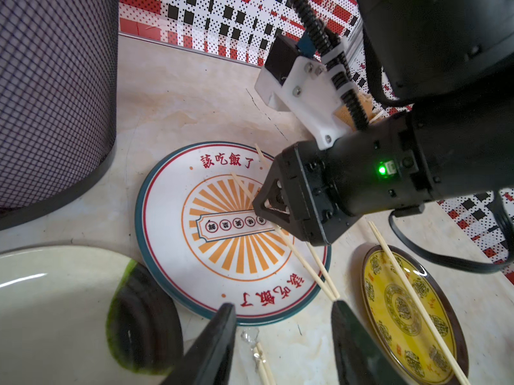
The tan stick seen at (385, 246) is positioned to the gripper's right.
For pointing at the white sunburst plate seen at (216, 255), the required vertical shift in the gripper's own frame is down.
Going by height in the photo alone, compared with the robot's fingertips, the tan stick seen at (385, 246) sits higher.
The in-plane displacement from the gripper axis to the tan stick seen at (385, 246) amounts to 5.5 inches to the right and 4.2 inches down.
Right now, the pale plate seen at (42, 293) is 6.2 inches from the gripper tips.
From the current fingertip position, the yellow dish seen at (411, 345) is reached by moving 5.6 inches to the right, 6.5 inches down and 3.1 inches forward.
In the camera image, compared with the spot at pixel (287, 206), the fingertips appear lower.
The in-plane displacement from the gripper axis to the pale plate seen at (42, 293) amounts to 6.0 inches to the left and 1.1 inches down.
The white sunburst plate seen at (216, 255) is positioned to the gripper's left.
